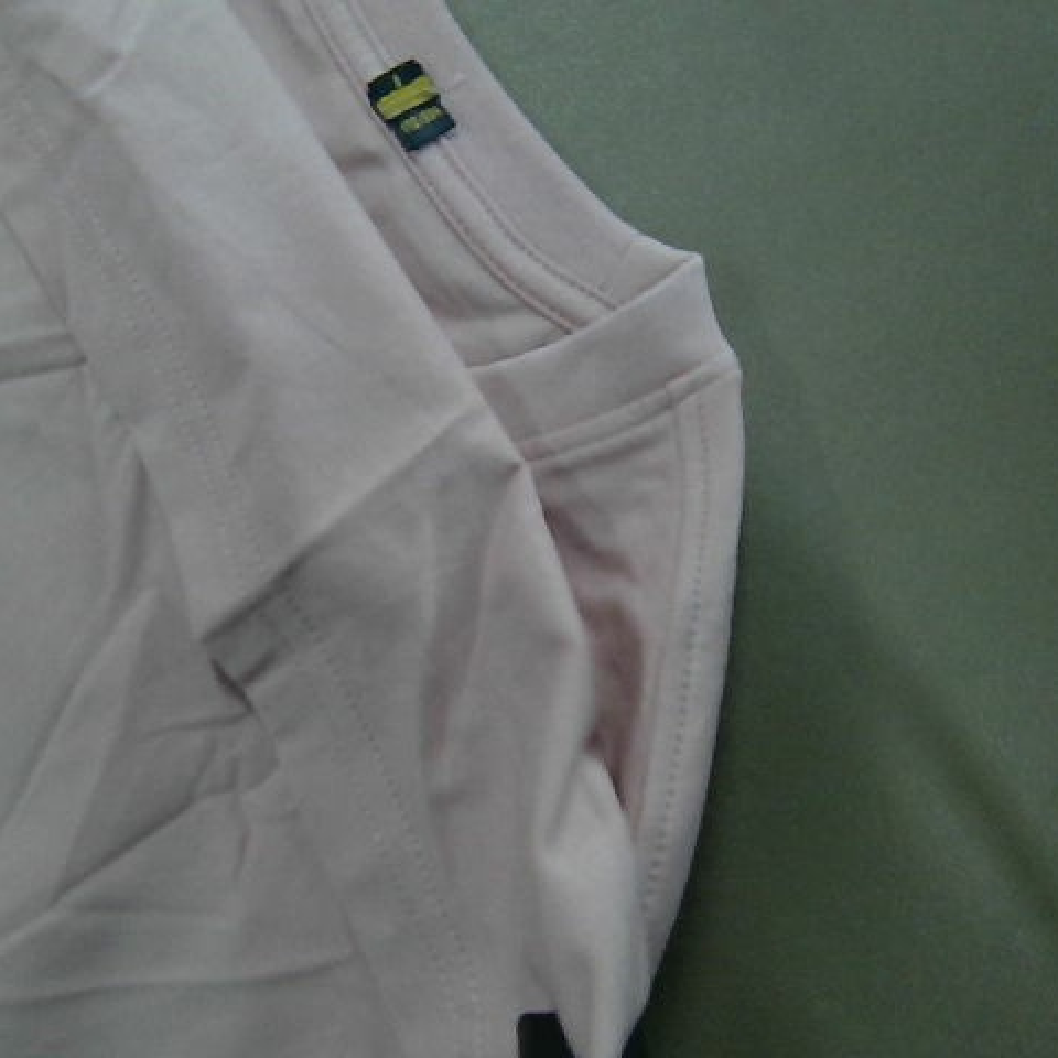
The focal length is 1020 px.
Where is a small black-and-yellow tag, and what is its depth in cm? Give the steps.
Pixel: (404, 93)
Edges: (387, 72), (433, 139)
Apparent size = sqrt((433 - 387)^2 + (139 - 72)^2) = 81 px
Physical size: about 1.6 cm
Distance from the camera = focal length * physical size / apparent size = 1020 * 1.6 / 81 = 20.1 cm
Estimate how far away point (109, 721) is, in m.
0.191
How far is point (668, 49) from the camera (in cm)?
19.8
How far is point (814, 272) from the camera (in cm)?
19.1
